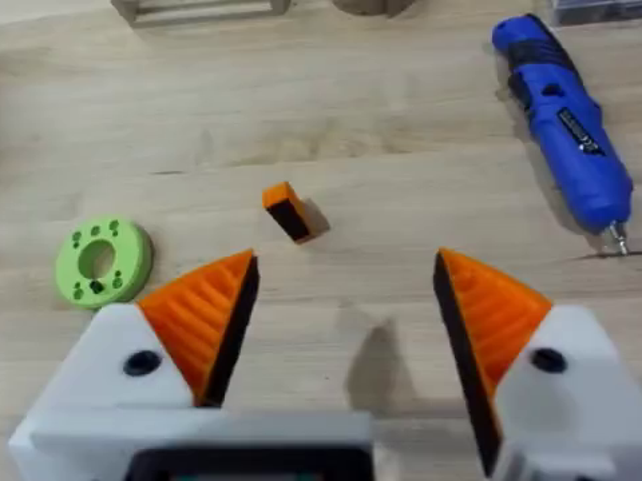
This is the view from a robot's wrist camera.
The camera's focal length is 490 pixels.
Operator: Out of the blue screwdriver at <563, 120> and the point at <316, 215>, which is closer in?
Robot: The blue screwdriver at <563, 120>.
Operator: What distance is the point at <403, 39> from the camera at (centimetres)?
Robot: 48.0 cm.
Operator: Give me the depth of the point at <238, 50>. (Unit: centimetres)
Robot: 52.1 cm.
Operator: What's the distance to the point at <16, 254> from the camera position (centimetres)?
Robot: 49.5 cm.
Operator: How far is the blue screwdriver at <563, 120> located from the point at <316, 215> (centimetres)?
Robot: 21.5 cm.
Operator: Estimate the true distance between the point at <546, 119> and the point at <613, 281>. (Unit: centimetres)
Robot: 13.6 cm.
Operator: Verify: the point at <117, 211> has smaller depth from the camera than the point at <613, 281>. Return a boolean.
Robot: False
